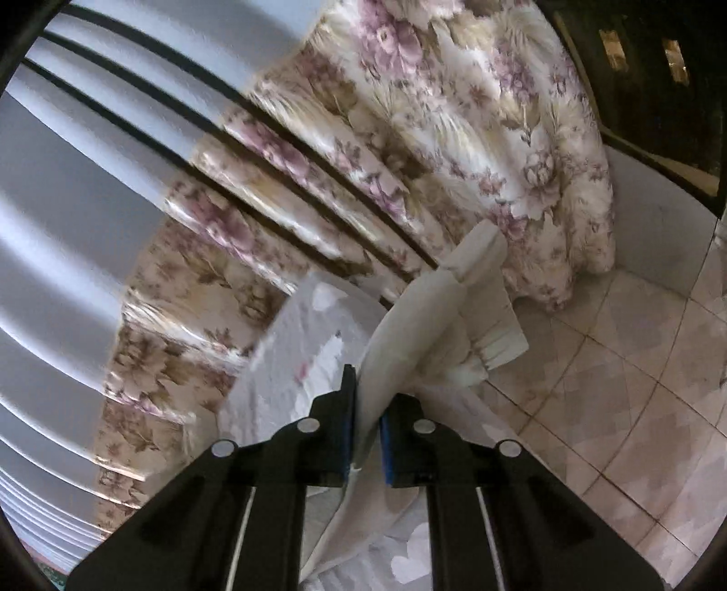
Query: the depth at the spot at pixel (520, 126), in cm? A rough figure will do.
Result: The depth is 33 cm.
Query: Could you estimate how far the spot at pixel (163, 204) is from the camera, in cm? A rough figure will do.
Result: About 29 cm.
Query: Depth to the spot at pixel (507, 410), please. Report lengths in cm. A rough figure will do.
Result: Approximately 73 cm.
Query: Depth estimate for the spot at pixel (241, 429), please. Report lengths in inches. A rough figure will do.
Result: 14 in.
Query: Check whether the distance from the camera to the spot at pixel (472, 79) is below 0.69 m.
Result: Yes
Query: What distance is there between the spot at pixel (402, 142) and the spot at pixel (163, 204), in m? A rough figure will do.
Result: Best guess: 0.40 m.
